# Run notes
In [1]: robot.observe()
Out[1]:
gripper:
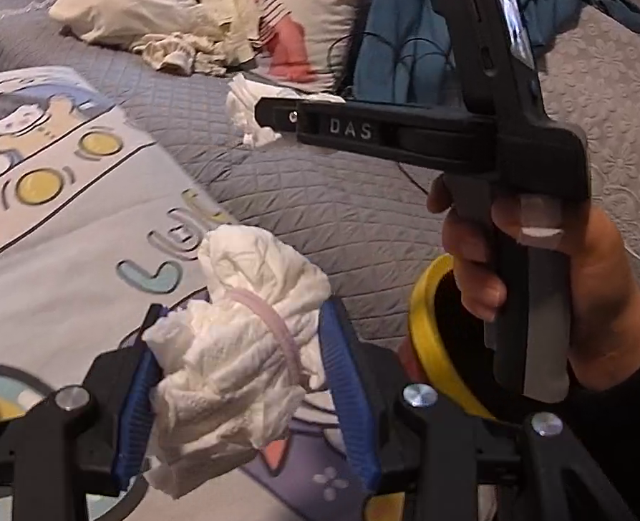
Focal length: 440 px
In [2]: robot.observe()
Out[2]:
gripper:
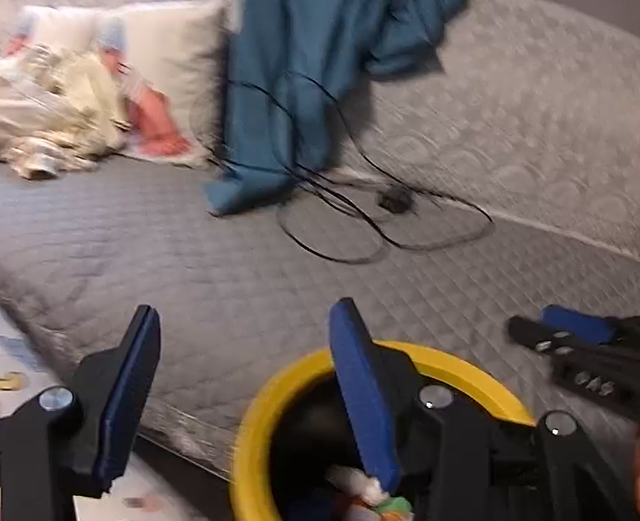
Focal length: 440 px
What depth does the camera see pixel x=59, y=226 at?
Approximately 64.6 cm.

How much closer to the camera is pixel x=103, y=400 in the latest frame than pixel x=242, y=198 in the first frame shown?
57.6 cm.

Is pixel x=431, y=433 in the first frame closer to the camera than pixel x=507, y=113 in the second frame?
Yes.

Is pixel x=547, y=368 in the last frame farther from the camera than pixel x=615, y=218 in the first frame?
No.

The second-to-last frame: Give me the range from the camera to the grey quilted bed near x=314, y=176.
Approximately 69.1 cm.

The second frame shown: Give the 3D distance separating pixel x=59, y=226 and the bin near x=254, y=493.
Approximately 58.3 cm.

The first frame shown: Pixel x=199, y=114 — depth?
Approximately 74.1 cm.

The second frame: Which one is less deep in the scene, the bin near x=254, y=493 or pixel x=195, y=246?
The bin near x=254, y=493.

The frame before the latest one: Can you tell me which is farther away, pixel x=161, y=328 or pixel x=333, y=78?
Pixel x=333, y=78.

